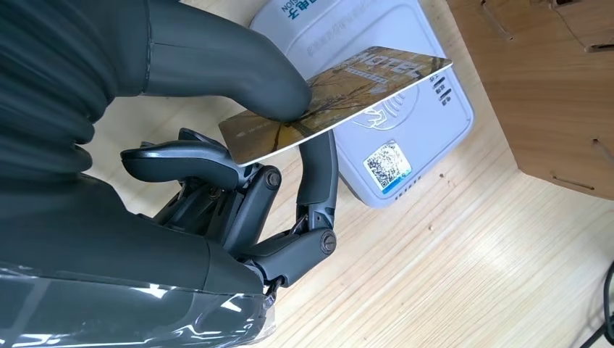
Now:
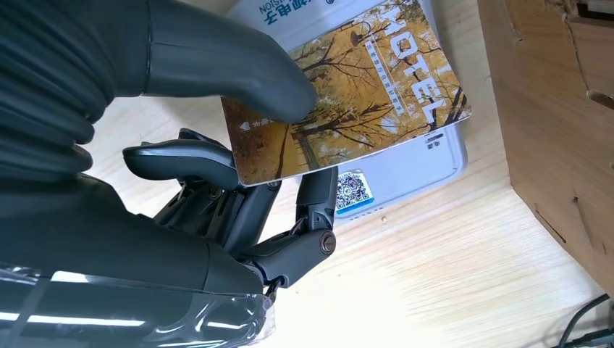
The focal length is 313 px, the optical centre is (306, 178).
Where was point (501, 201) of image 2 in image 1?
[516, 185]
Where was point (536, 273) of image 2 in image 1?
[560, 251]
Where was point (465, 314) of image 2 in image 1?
[519, 314]
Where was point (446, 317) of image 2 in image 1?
[504, 324]
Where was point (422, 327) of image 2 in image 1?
[487, 344]
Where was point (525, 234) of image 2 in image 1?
[541, 213]
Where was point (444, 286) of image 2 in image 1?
[494, 287]
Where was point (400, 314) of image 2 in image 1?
[464, 334]
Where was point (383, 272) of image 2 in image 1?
[441, 288]
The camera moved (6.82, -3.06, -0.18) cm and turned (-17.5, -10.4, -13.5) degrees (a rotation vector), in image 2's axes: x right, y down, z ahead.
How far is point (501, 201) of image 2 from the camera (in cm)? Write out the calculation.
Same point in image 1: (516, 185)
Lens distortion: small
With the camera's turn undone = (516, 185) rotated by (17.5, 10.4, 13.5) degrees = (618, 148)
Shift in x = 618 − 501 = 117 px
Pixels from centre = 618 − 306 = 312 px
Depth = (focal length × move right − pixels from centre × move ahead) ÷ shift = (313 × 6.82 − 312 × (-0.18)) ÷ 117 = (2134.66 − (-56.16)) ÷ 117 = 2190.82 ÷ 117 = 18.7 cm
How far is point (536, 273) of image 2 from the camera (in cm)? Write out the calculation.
Same point in image 1: (560, 251)
Lens distortion: small
With the camera's turn undone = (560, 251) rotated by (17.5, 10.4, 13.5) degrees = (634, 230)
Shift in x = 634 − 536 = 98 px
Pixels from centre = 634 − 306 = 328 px
Depth = (focal length × move right − pixels from centre × move ahead) ÷ shift = (313 × 6.82 − 328 × (-0.18)) ÷ 98 = (2134.66 − (-59.04)) ÷ 98 = 2193.7 ÷ 98 = 22.4 cm
